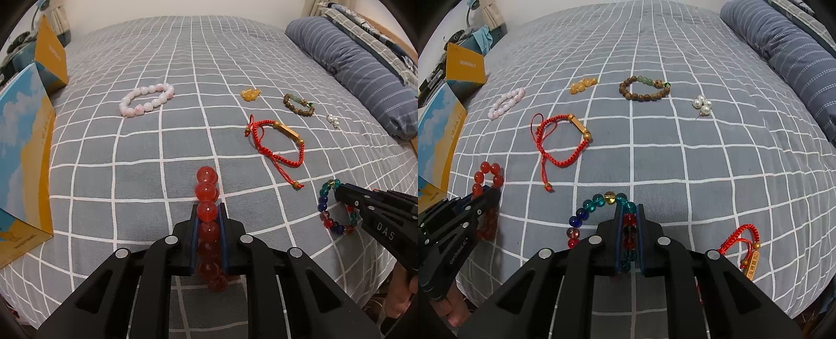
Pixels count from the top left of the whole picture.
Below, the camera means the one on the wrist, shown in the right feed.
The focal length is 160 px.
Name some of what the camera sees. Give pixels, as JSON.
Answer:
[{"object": "multicolour glass bead bracelet", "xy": [598, 203]}]

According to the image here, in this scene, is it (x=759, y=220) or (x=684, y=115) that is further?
(x=684, y=115)

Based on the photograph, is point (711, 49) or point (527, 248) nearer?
point (527, 248)

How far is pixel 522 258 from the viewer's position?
0.335ft

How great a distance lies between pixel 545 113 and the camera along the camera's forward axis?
17.4cm

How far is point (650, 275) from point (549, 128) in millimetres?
170

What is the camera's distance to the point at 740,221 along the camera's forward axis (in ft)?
0.38

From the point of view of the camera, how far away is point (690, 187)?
0.13 m

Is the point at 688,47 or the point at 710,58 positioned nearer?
the point at 710,58

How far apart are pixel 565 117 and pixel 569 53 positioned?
0.853 ft

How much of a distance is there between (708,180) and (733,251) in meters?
0.07

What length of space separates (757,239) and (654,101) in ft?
0.61

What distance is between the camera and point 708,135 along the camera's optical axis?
15.5 centimetres

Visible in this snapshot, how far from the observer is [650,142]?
151 millimetres

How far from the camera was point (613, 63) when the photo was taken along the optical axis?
23.3 cm

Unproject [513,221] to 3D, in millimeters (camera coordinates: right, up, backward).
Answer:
(-115, -50, -119)

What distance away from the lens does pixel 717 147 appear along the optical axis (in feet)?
0.48

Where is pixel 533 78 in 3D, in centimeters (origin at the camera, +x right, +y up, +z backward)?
(-19.2, 17.9, -23.5)
